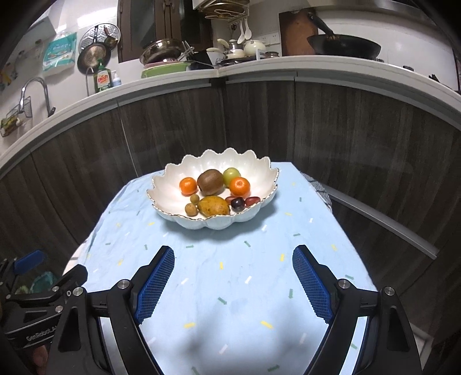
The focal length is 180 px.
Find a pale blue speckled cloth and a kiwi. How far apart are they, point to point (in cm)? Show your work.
Pale blue speckled cloth: at (260, 330), depth ≈ 17.7 cm
Kiwi: at (210, 181), depth ≈ 39.5 cm
Difference in the image plane ≈ 21.9 cm
Depth difference = 39.5 − 17.7 = 21.8 cm
Total distance = √(difference in the image plane² + depth difference²) = √(21.9² + 21.8²) = 30.9 cm
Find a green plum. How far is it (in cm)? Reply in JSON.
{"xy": [229, 173], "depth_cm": 42.1}
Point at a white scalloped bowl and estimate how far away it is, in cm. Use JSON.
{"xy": [168, 201], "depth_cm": 39.2}
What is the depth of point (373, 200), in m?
0.385
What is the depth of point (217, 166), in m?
0.490
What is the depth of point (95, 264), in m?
0.261
